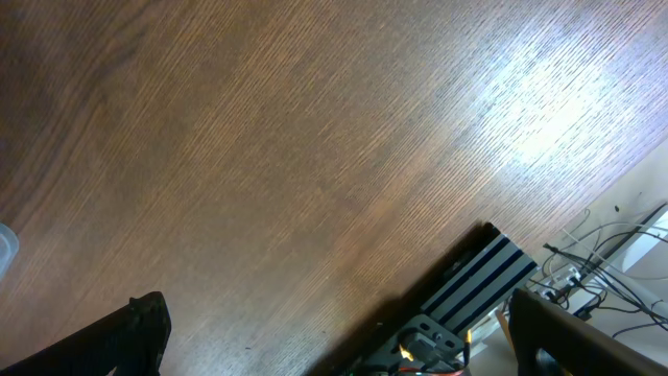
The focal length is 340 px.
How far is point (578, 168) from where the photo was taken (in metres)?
0.291

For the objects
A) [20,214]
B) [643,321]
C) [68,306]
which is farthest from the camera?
[643,321]

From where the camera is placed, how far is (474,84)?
26.5 cm

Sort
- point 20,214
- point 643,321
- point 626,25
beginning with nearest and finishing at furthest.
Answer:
point 626,25 → point 20,214 → point 643,321

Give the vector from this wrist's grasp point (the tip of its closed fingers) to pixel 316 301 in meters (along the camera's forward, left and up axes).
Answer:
(0.239, 0.014, -0.078)

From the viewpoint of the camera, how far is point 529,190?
0.976 feet

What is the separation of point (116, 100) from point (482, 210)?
0.320 m

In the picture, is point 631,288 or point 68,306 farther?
point 631,288

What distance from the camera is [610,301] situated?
1077mm

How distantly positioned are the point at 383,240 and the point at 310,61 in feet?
0.550

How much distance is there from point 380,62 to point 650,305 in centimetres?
129.0

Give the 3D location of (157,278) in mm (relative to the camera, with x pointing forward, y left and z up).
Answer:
(321, 166, -87)

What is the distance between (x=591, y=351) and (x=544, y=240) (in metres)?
0.293

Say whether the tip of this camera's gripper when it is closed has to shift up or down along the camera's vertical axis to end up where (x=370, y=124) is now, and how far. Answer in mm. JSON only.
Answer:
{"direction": "up", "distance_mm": 85}

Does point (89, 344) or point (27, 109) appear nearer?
point (89, 344)

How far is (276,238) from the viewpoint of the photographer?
0.309 meters

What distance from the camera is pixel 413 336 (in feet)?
1.056

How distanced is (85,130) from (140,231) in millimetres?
96

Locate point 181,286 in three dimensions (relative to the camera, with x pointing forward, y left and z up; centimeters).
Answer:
(32.4, 14.4, -9.6)

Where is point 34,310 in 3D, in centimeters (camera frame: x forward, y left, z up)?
(33.1, 29.2, -12.2)

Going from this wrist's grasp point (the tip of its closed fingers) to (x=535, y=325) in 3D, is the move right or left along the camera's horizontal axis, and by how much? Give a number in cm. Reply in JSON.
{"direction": "right", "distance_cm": 5.0}

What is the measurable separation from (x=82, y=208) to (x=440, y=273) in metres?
0.331

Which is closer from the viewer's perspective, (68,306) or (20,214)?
(20,214)

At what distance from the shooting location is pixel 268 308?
335 millimetres

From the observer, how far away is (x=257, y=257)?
1.034ft

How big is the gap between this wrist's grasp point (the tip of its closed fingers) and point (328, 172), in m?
0.199

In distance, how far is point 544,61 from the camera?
0.260 meters
